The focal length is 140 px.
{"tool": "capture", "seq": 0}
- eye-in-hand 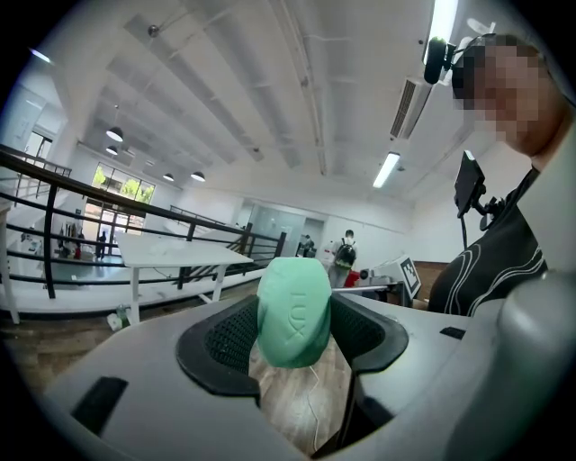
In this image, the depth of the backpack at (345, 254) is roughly 8.5 feet.
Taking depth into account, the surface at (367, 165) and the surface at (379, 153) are 1.9 feet apart.
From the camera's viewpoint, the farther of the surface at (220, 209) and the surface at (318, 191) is the surface at (220, 209).
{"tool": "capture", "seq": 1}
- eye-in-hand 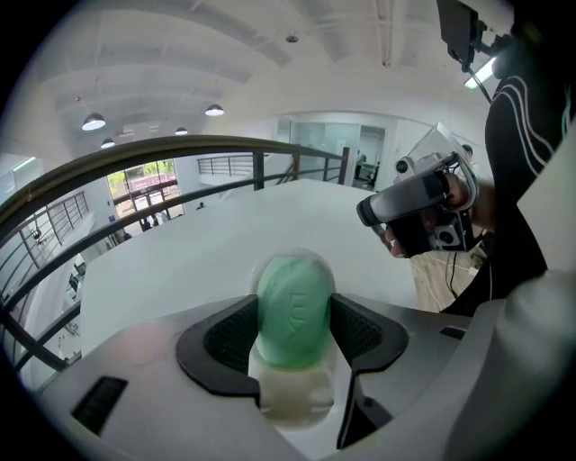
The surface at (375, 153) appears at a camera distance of 15.9 feet.
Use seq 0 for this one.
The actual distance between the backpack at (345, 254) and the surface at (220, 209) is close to 17.4 feet.
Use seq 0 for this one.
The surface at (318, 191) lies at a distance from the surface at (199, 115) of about 14.8 feet.
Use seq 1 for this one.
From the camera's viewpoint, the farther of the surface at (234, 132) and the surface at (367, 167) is the surface at (367, 167).
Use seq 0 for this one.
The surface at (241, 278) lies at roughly 9.1 feet from the camera.
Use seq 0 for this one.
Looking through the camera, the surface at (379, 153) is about 8.9 feet away.
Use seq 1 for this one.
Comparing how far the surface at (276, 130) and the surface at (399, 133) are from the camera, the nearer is the surface at (399, 133).
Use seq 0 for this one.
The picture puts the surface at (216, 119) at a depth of 10.3 feet.
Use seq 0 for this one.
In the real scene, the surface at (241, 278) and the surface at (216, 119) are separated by 14.9 feet, point to point.
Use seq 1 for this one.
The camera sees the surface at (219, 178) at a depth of 18.5 feet.
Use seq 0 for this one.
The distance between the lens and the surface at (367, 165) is 10.8 feet.
